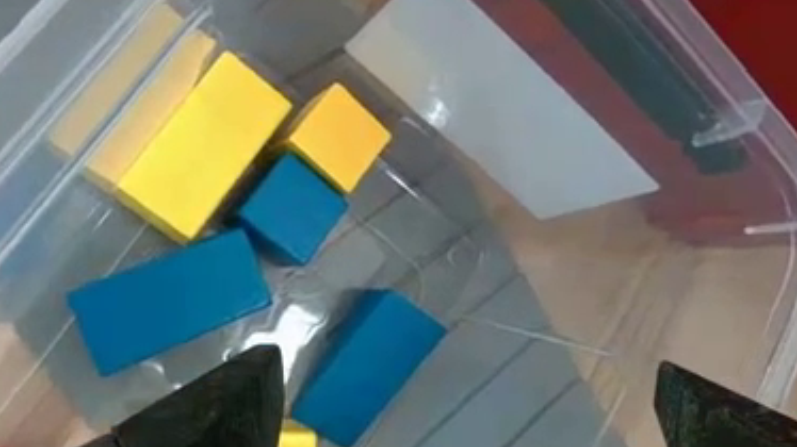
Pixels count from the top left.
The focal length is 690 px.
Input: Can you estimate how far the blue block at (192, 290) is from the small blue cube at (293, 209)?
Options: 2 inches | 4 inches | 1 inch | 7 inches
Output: 2 inches
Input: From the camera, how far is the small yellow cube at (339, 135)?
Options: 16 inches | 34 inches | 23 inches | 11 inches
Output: 11 inches
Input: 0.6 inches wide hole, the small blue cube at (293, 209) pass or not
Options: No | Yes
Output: No
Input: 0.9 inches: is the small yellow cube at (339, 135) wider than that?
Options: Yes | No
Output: Yes
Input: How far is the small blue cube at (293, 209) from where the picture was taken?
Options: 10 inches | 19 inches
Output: 10 inches
